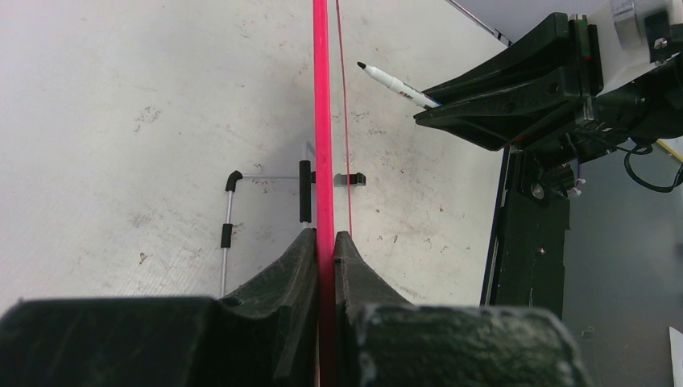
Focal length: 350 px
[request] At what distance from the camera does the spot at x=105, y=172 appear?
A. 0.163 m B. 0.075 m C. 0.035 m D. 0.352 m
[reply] D.
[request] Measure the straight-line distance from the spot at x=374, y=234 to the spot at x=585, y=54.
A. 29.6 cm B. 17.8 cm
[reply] A.
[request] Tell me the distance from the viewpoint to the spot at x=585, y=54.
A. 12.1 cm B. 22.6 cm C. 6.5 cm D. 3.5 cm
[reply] B.
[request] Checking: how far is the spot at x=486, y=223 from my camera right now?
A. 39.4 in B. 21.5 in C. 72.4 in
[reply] B.
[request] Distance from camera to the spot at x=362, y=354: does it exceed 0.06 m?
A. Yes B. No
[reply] B.
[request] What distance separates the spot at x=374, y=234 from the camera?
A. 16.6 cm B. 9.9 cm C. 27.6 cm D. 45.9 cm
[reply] D.
